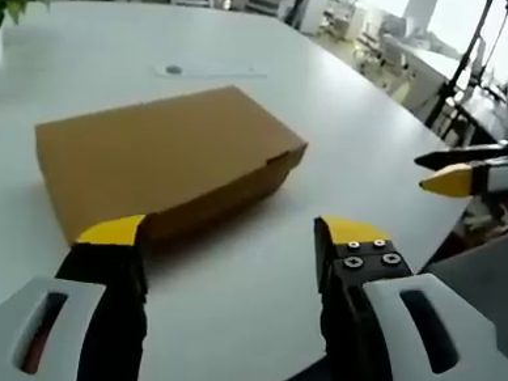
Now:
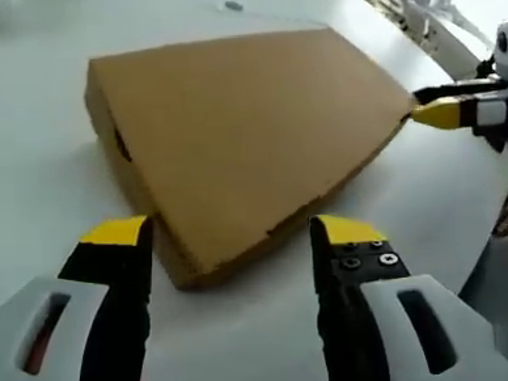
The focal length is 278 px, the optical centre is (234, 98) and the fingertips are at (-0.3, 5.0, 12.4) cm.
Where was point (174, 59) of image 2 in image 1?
[112, 122]
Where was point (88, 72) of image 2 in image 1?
[36, 135]
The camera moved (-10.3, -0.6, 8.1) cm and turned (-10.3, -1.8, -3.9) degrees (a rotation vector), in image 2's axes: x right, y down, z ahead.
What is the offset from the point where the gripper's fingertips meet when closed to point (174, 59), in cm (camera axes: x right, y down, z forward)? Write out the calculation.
Match in image 1: (112, 122)
Lens distortion: too large to triangulate
Depth by eye ≈ 19.9 cm
Right of the camera ≈ -4.4 cm
Down from the camera ≈ -2.9 cm
From the fingertips = (right, down, depth) − fingertips = (-4.4, -2.9, 19.9) − (-0.3, 5.0, 12.4) = (-4.1, -7.9, 7.5) cm
Between the fingers? no
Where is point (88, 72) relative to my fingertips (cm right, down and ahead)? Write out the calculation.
Match in image 1: (36, 135)
Lens distortion: too large to triangulate
Depth by eye ≈ 17.7 cm
Right of the camera ≈ -10.4 cm
Down from the camera ≈ -1.9 cm
From the fingertips = (right, down, depth) − fingertips = (-10.4, -1.9, 17.7) − (-0.3, 5.0, 12.4) = (-10.1, -6.9, 5.3) cm
Between the fingers? no
